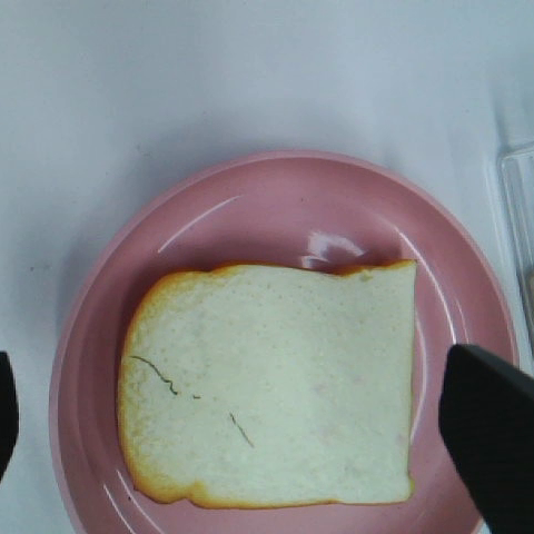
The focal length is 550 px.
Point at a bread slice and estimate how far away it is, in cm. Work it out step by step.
Pixel: (264, 394)
Endpoints: (118, 389), (411, 382)
Size in pixels = sqrt((411 - 118)^2 + (389 - 382)^2) = 293 px
Physical size ≈ 13.4 cm
Distance from the camera = focal length * physical size / size in pixels = 550 * 13.4 / 293 = 25.2 cm
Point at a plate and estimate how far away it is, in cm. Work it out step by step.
Pixel: (298, 208)
Endpoints: (59, 342), (514, 342)
Size in pixels = 514 - 59 = 455 px
Physical size ≈ 20.8 cm
Distance from the camera = focal length * physical size / size in pixels = 550 * 20.8 / 455 = 25.1 cm
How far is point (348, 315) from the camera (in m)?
0.25
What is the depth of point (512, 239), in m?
0.30
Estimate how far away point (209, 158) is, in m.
0.27
